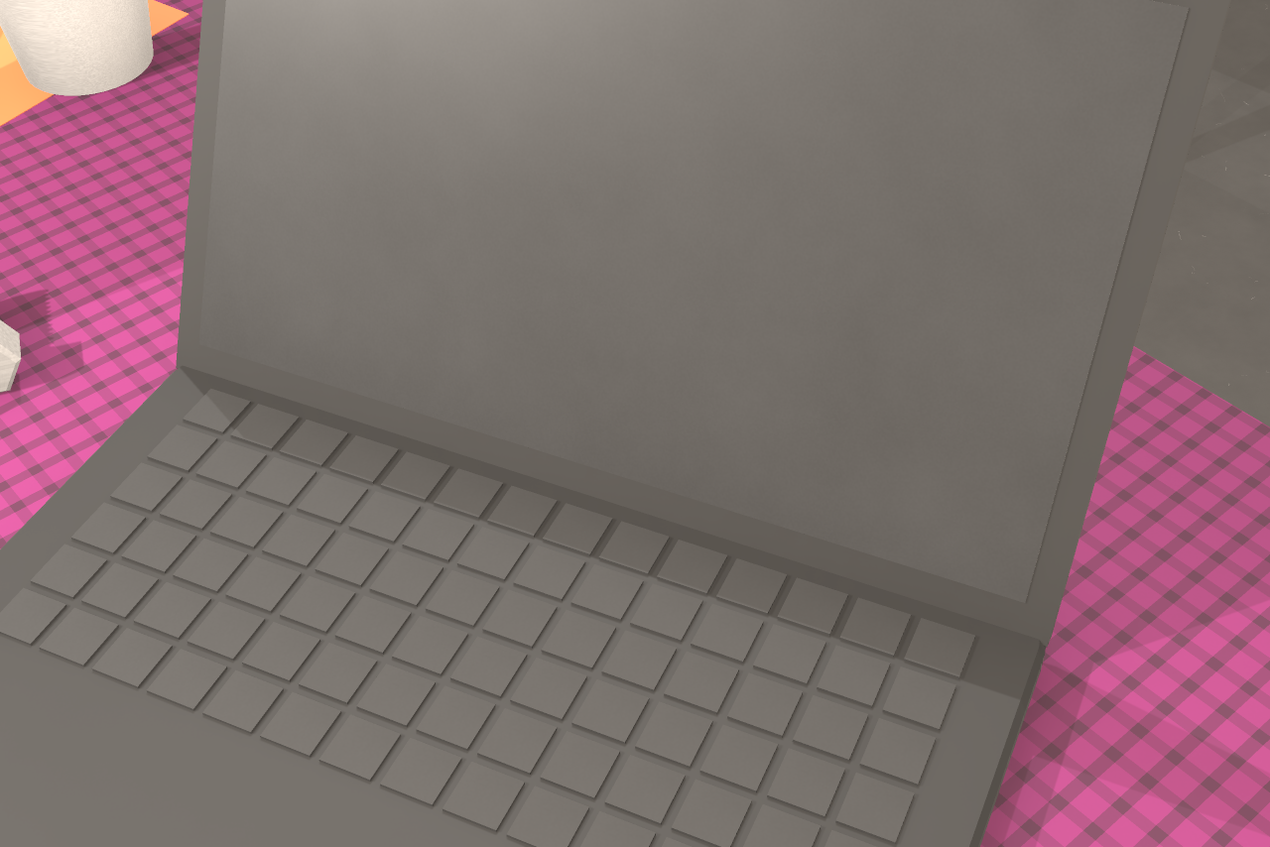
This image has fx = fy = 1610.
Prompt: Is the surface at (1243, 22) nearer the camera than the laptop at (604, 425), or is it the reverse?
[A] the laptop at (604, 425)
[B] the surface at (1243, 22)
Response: [A] the laptop at (604, 425)

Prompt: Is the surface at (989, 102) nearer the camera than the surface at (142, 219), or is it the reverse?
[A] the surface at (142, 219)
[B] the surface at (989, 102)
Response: [B] the surface at (989, 102)

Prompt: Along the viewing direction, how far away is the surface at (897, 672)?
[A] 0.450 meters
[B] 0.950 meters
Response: [A] 0.450 meters

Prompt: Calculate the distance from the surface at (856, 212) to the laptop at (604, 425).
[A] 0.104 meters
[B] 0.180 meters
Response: [A] 0.104 meters

